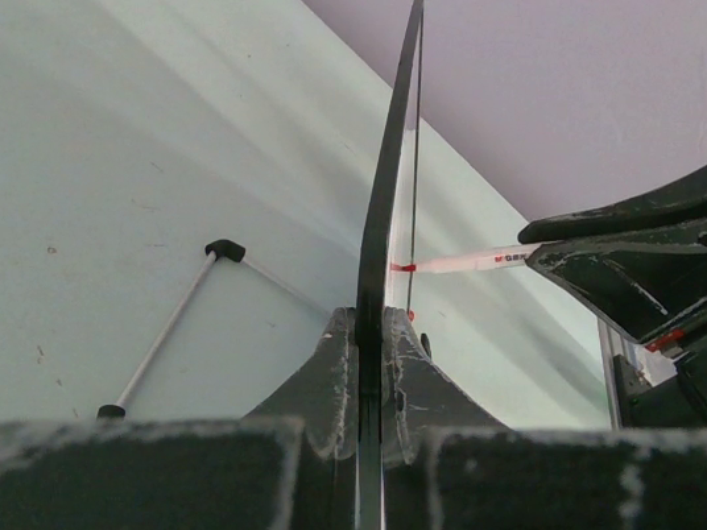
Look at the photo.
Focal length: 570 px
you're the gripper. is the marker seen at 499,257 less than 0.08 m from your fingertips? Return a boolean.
false
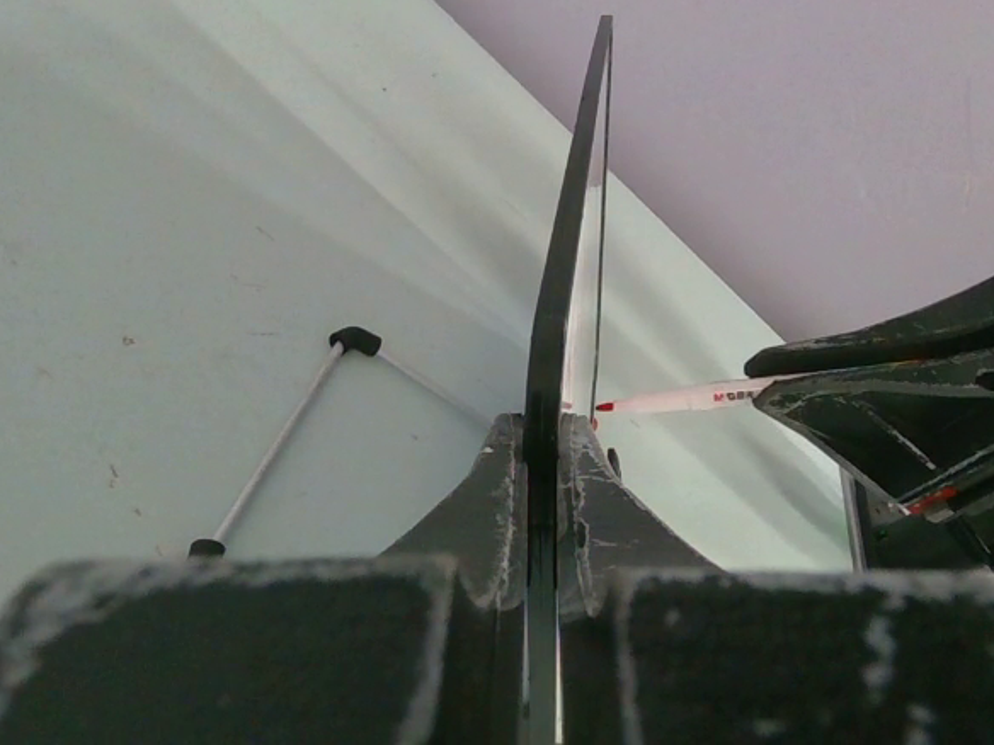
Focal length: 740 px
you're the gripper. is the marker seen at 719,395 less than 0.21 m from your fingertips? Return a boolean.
true
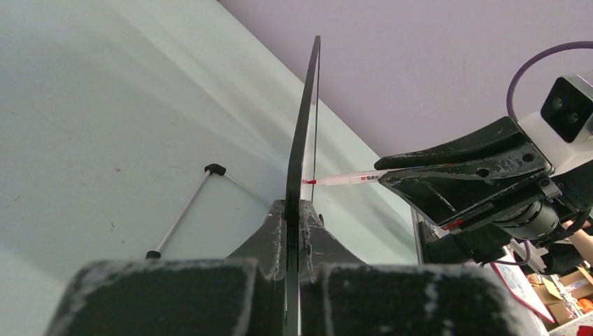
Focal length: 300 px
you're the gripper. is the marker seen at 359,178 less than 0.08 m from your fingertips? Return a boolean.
false
